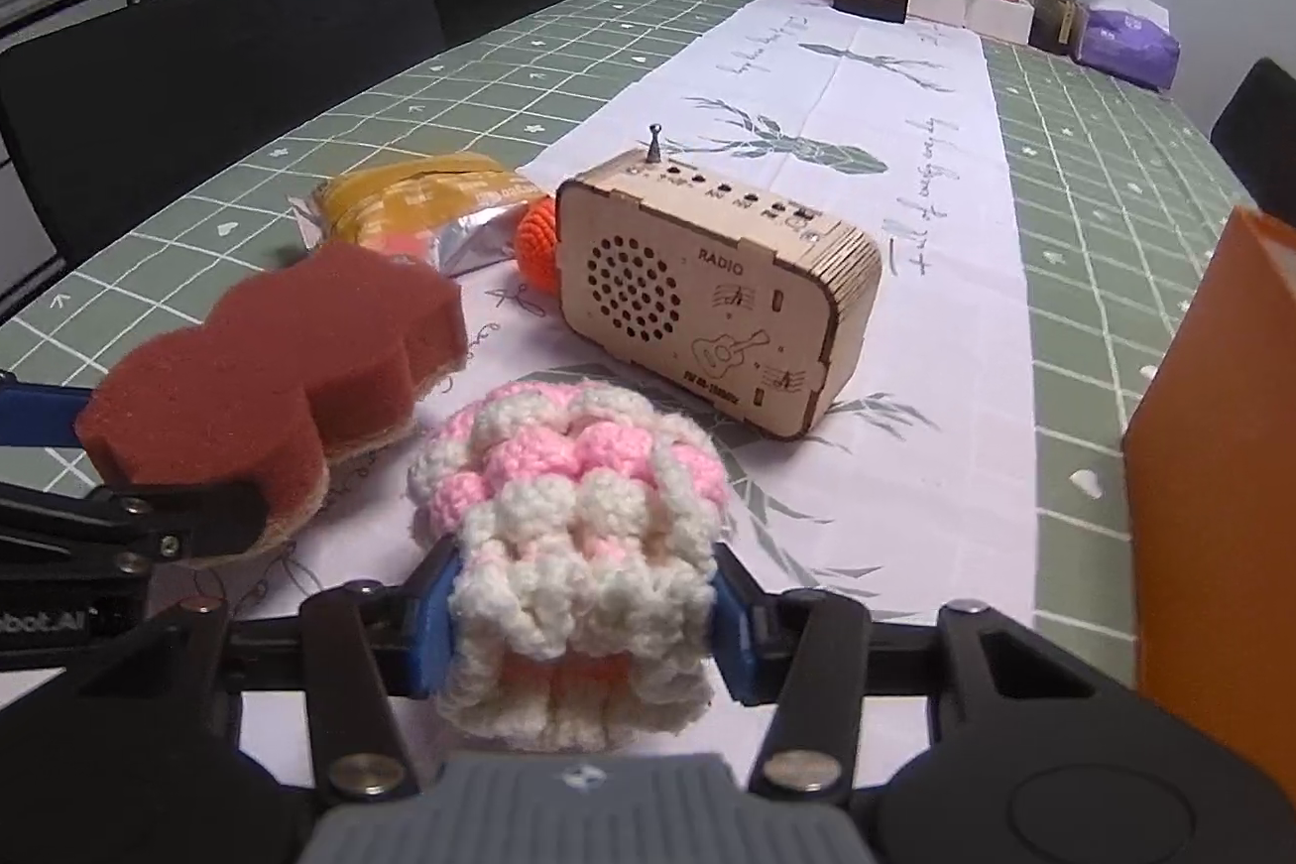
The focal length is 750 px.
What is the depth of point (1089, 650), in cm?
18.8
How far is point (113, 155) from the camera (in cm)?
38.9
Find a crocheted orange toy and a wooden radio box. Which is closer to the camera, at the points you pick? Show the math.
Crocheted orange toy: pixel (534, 239), depth ≈ 30.7 cm
Wooden radio box: pixel (727, 289), depth ≈ 23.8 cm
Comparison: 23.8 < 30.7
Closer: wooden radio box
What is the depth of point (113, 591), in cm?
10.8
